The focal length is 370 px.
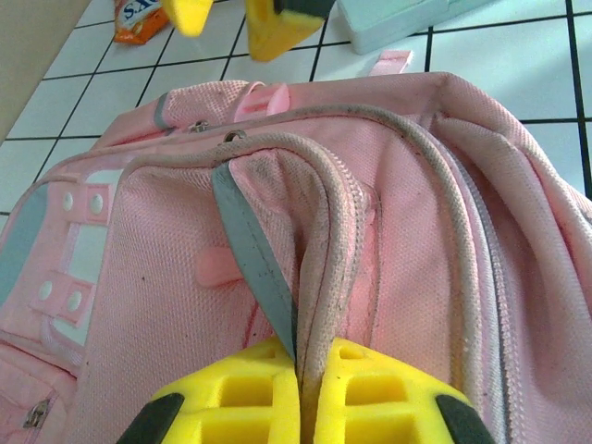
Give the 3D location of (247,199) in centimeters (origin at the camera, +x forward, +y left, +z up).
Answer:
(10.7, 1.4, 0.7)

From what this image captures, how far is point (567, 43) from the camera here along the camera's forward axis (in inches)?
10.52

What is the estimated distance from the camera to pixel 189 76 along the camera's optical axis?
15.50 inches

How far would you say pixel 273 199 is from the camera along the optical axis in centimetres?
10.6

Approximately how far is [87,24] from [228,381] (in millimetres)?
623

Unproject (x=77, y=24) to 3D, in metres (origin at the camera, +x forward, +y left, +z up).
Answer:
(0.534, 0.320, 0.294)

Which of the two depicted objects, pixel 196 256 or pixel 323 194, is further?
pixel 196 256

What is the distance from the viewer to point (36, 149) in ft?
1.398

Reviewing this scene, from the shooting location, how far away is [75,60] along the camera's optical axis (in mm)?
489

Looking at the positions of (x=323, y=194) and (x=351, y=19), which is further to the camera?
(x=351, y=19)

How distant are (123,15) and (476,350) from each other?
1.692 ft

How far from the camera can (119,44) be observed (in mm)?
470

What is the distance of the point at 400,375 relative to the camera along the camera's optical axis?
7.2 cm

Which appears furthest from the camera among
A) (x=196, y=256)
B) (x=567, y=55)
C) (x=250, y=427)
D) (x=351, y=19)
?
(x=351, y=19)

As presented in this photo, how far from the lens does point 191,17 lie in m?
0.222

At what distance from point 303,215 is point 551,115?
0.238 meters

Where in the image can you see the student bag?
(407, 232)
